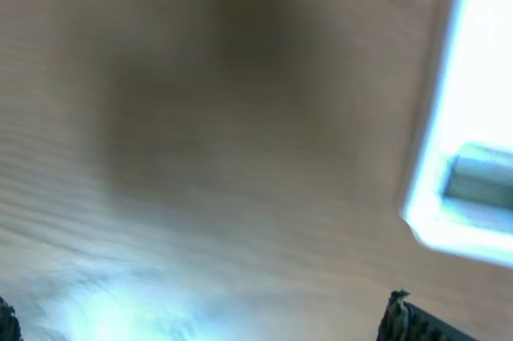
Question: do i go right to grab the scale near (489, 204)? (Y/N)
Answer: Y

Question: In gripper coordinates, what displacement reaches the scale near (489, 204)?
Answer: right by 164 mm, down by 31 mm, forward by 118 mm

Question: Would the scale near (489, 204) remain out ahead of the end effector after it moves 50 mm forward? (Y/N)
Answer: Y

